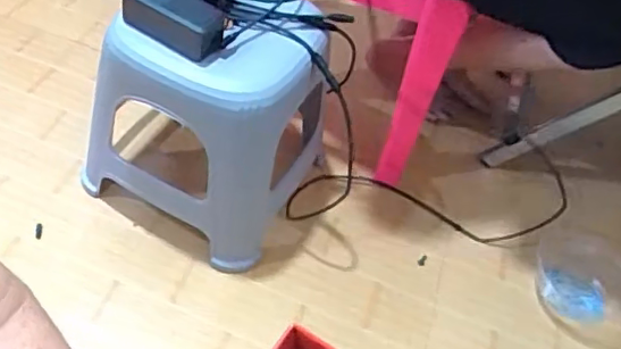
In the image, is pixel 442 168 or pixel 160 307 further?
pixel 442 168

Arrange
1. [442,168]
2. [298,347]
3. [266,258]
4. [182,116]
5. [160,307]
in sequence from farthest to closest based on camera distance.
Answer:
1. [442,168]
2. [266,258]
3. [160,307]
4. [182,116]
5. [298,347]

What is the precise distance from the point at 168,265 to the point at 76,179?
8.62 inches

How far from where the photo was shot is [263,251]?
1.020 meters

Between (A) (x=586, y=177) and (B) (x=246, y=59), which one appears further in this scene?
(A) (x=586, y=177)

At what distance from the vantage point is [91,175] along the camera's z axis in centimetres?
96.8

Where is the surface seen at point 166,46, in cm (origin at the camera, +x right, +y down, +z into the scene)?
(-18.0, -16.0, 79.3)

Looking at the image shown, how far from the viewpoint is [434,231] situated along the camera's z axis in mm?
1089

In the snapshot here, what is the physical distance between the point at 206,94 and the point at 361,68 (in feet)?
1.737

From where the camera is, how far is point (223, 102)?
0.778 metres

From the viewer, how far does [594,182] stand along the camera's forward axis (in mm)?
1204

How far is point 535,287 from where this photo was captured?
1049 millimetres

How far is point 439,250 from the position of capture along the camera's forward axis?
1069mm

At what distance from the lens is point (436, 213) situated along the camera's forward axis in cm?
110.7

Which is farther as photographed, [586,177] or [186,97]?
[586,177]

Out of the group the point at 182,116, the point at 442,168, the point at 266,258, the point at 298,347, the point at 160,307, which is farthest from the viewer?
the point at 442,168

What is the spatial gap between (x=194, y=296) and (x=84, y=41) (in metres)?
0.586

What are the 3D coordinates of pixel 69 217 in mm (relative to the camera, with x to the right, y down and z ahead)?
(-372, 68, 981)

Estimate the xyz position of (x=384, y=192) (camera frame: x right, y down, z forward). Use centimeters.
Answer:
(11.5, 2.7, 111.2)

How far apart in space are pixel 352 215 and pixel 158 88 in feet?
1.364

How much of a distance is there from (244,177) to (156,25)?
0.222 metres

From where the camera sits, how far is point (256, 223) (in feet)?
2.934

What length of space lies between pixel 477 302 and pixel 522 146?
0.287 meters
